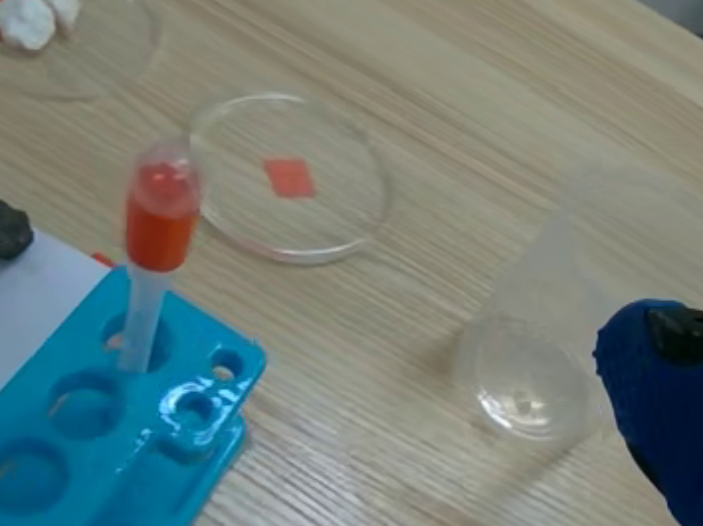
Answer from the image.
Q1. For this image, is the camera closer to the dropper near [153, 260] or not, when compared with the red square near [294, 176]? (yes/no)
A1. yes

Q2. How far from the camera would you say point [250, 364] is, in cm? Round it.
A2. Roughly 21 cm from the viewpoint.

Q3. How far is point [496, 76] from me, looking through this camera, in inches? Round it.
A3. 17 in from the camera.

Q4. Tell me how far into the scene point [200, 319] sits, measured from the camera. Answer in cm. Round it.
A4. Its depth is about 21 cm.

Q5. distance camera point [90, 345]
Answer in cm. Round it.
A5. The camera is 20 cm from point [90, 345].

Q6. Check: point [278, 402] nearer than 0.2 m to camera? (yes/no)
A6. no

